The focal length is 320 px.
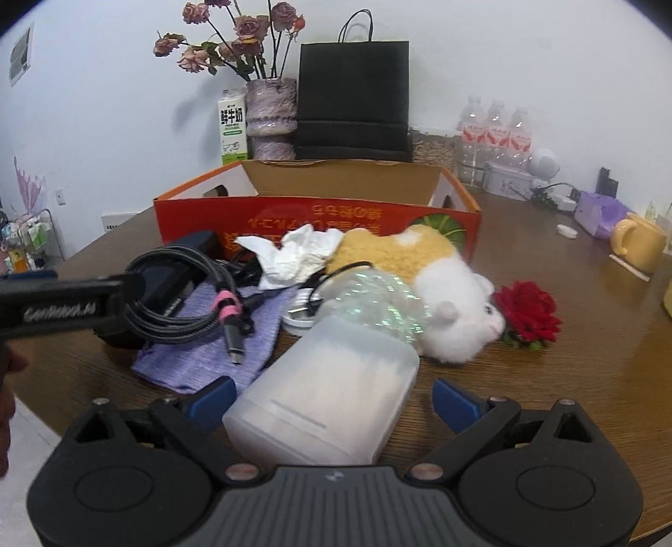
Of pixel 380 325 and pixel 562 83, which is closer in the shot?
pixel 380 325

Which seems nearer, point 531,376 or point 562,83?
point 531,376

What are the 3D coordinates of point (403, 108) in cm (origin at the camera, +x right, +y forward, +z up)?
(14.6, 61.2, 36.4)

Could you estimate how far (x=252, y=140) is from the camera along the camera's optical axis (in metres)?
0.769

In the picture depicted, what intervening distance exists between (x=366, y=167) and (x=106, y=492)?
486 millimetres

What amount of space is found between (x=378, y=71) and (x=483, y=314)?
626 millimetres

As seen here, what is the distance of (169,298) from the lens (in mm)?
213

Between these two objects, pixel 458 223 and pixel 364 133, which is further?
pixel 364 133

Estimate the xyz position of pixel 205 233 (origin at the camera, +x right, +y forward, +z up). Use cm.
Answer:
(-12.0, 27.4, 3.9)

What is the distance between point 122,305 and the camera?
0.432 ft

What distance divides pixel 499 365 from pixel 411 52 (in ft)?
2.508

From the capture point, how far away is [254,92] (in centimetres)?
65.9

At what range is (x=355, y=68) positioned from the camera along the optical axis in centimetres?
60.0

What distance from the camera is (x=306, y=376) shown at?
111 millimetres

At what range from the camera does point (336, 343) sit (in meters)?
0.127

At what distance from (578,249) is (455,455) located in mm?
491

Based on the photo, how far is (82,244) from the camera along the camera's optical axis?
1237mm

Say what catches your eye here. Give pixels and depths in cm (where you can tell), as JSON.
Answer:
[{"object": "red artificial flower", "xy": [530, 312], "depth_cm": 20.1}, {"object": "yellow mug", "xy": [640, 245]}, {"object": "frosted white plastic container", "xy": [331, 401]}, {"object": "yellow-and-white plush toy", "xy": [420, 274], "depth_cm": 21.2}, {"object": "crumpled white tissue", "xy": [293, 257], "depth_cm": 23.2}, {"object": "lilac cloth", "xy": [209, 351], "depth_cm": 19.2}]
